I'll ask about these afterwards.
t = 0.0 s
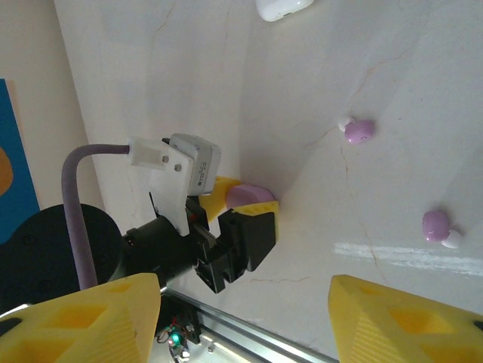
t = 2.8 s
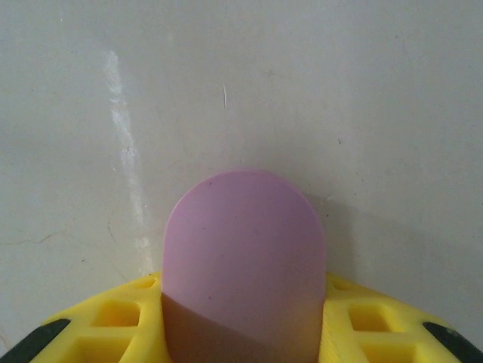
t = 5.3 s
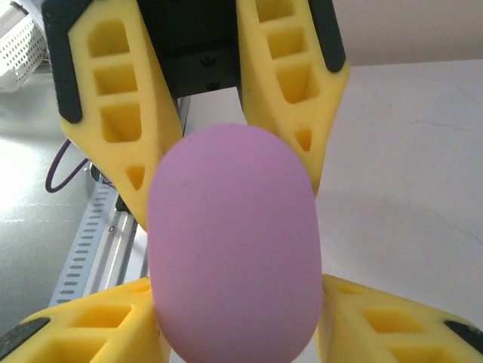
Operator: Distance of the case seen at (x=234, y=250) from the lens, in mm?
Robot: 64 mm
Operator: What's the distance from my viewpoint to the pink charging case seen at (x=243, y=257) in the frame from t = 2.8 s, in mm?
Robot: 68 mm
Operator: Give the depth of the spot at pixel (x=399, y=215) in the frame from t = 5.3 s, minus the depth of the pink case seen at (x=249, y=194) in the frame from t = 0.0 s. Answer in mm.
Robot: 97 mm
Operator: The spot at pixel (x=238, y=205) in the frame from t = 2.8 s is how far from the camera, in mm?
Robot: 70 mm
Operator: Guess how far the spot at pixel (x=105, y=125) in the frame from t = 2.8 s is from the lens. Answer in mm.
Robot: 96 mm
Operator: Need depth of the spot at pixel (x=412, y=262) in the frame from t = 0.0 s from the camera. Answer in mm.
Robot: 223 mm
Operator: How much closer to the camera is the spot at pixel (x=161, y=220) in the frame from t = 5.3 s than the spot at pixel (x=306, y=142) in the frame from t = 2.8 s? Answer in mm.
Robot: 25 mm
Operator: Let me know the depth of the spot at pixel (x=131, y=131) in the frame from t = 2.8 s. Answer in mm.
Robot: 95 mm
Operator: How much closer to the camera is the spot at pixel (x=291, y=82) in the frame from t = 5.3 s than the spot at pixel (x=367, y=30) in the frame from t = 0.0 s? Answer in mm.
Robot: 127 mm
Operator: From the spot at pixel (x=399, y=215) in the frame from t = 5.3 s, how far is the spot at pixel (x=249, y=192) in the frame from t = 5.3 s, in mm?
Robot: 404 mm
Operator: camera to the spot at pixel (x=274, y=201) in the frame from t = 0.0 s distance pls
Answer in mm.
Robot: 300 mm
